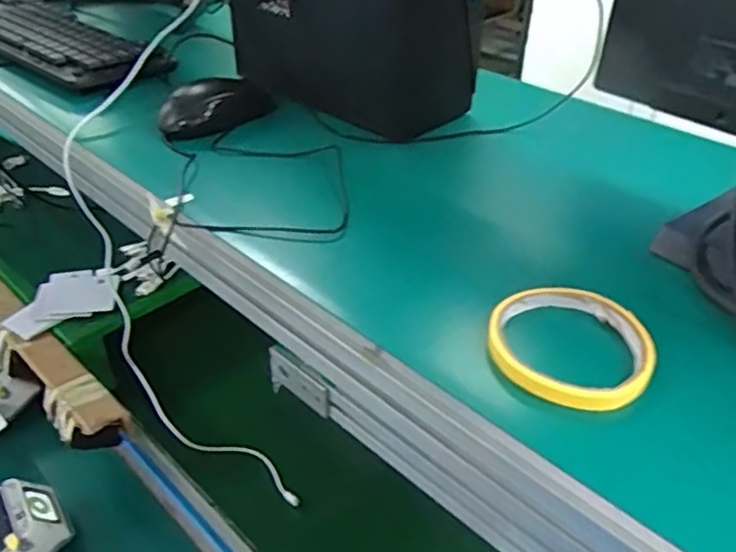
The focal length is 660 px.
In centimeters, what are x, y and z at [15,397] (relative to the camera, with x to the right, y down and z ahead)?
(-45.9, 15.9, 84.0)

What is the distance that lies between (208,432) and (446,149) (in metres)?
0.538

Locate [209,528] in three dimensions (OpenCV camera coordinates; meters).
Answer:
(-0.183, 0.291, 0.750)

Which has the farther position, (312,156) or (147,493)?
(147,493)

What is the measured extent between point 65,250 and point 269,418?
0.458 m

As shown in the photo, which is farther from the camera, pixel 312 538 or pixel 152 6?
pixel 152 6

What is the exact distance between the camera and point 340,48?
1.868 ft

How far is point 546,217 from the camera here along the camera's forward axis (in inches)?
22.95

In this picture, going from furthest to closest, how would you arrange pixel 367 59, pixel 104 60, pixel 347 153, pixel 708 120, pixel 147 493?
pixel 147 493 > pixel 104 60 > pixel 367 59 > pixel 347 153 > pixel 708 120

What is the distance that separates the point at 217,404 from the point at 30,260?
449 millimetres

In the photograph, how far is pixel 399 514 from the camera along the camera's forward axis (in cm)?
72.4

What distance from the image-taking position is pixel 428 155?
1.956 ft

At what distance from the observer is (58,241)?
1065 mm

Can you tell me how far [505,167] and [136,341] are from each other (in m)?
0.584

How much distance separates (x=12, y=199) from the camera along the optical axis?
111.3cm

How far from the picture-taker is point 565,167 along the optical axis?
0.593 metres

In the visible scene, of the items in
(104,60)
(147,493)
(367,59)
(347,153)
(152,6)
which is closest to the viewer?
(347,153)

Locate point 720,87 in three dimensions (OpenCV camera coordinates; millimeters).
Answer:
(241, -129, 457)

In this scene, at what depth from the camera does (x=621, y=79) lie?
490mm

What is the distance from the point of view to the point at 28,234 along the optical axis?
42.44 inches

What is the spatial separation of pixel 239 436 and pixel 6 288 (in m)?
0.414

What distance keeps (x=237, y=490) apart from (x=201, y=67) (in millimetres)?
492

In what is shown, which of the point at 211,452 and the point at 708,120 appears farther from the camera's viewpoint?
the point at 211,452
